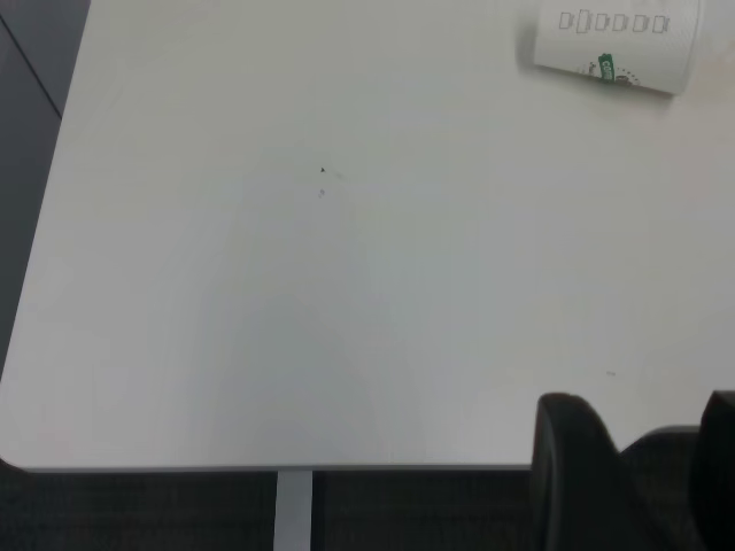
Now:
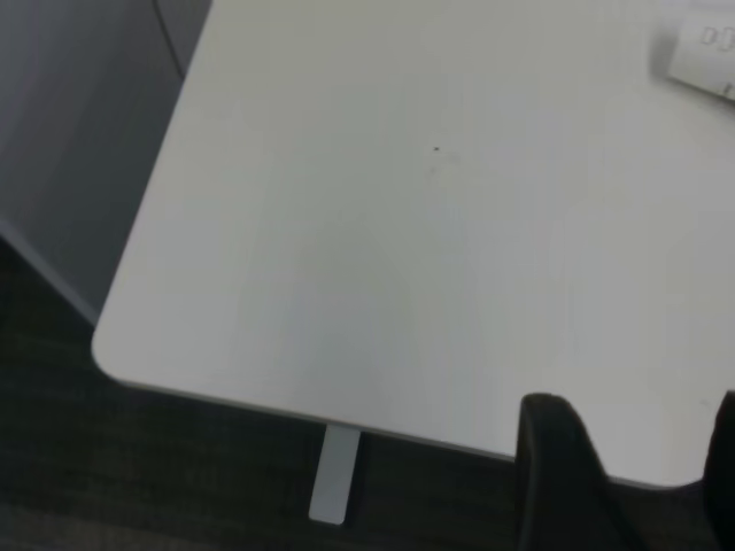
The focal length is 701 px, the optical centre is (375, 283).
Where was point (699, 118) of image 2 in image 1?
[571, 100]
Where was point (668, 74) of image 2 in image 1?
[534, 61]
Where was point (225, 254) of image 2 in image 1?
[121, 314]
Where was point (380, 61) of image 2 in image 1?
[253, 92]
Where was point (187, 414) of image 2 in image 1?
[130, 487]
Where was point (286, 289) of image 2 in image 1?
[192, 340]
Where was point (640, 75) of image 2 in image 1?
[508, 68]
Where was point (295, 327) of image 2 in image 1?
[208, 377]
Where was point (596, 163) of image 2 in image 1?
[482, 159]
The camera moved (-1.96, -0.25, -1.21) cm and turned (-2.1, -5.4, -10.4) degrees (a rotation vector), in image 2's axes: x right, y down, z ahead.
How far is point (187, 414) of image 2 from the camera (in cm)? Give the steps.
Same point in image 1: (130, 487)
Lens distortion: small
With the camera's turn undone = (130, 487) rotated by (2.1, 5.4, 10.4) degrees = (175, 414)
Disparity in x = 175 − 187 = -12 px
Pixels from centre = 175 − 375 = -200 px
Depth = (focal length × move right − pixels from centre × move ahead) / disparity = (701 × (-1.96) − (-200) × (-1.21)) / (-12) = (-1373.96 − 242) / (-12) = -1615.96 / (-12) = 134.7 cm
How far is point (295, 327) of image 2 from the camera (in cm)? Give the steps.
Same point in image 1: (208, 377)
Lens distortion: small
With the camera's turn undone = (208, 377) rotated by (2.1, 5.4, 10.4) degrees = (265, 325)
Disparity in x = 265 − 295 = -30 px
Pixels from centre = 265 − 375 = -110 px
Depth = (focal length × move right − pixels from centre × move ahead) / disparity = (701 × (-1.96) − (-110) × (-1.21)) / (-30) = (-1373.96 − 133.1) / (-30) = -1507.06 / (-30) = 50.2 cm
